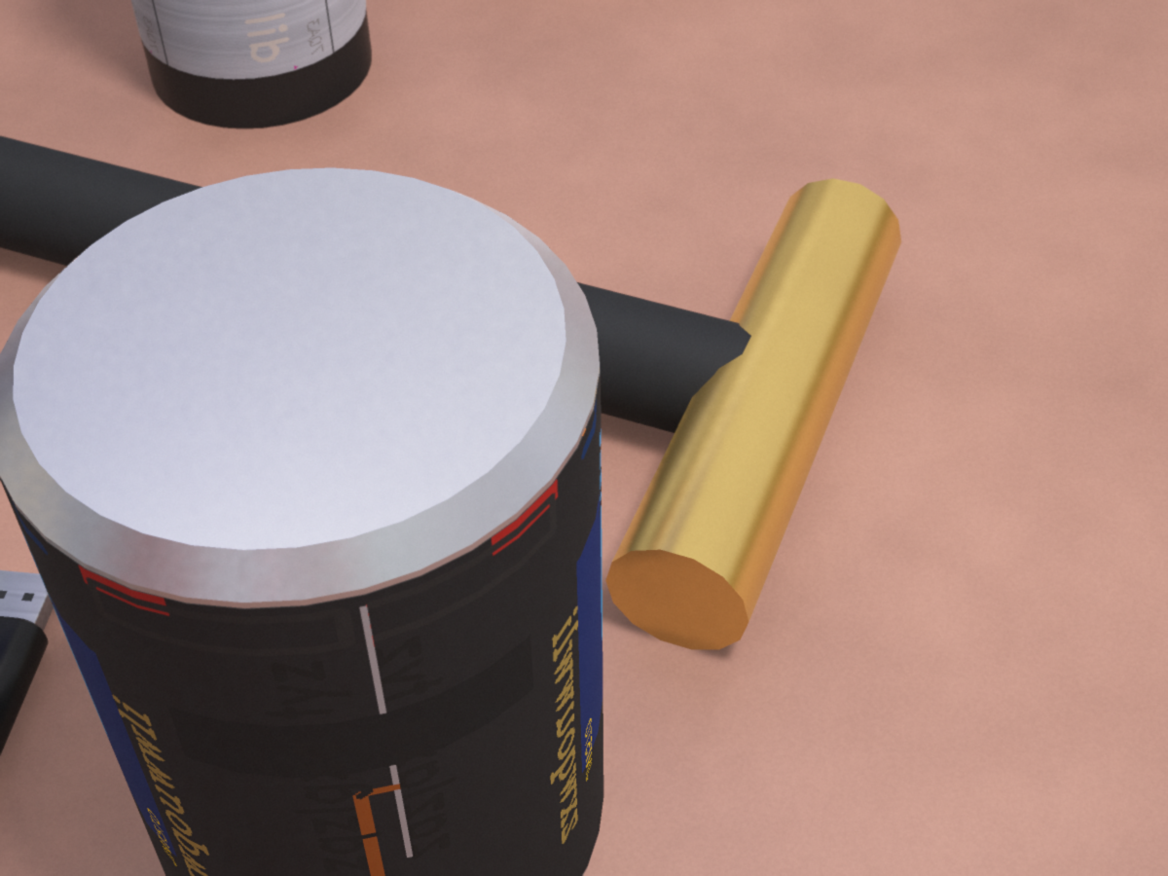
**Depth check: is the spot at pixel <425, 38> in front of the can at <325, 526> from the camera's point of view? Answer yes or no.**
no

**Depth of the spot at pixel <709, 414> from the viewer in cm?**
30.3cm

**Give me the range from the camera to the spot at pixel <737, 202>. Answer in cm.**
38.5cm

